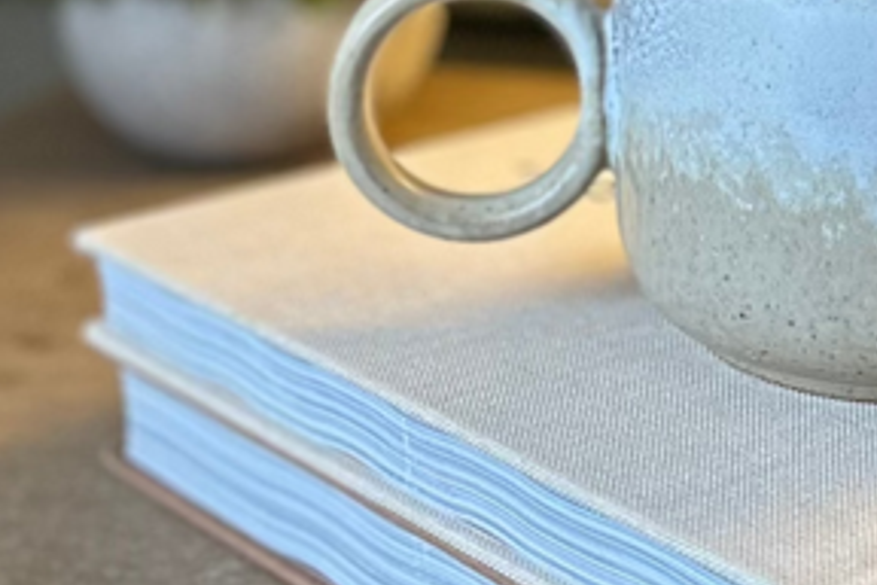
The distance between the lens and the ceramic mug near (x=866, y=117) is sixty-two centimetres.
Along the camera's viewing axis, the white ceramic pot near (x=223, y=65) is eighty-five centimetres out.
